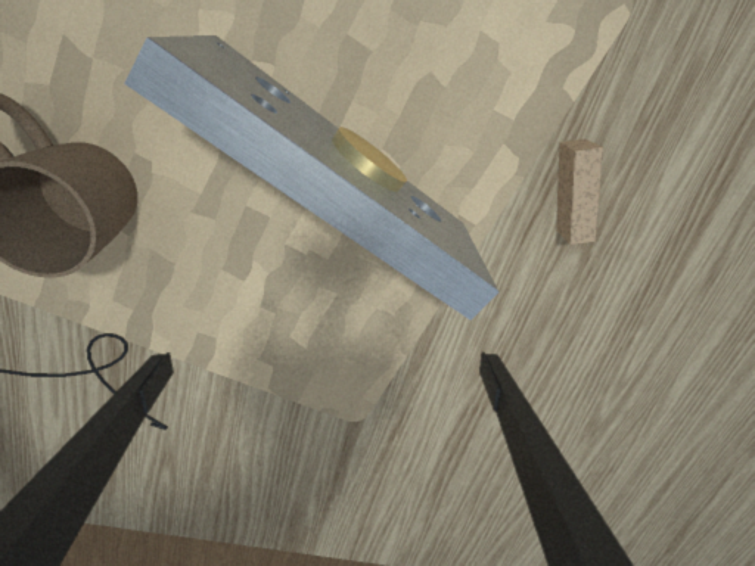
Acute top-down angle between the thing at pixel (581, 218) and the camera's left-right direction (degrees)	82
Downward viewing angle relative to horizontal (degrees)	62
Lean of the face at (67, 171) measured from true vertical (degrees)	0
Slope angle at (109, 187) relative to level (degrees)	88
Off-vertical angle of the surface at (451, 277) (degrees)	90
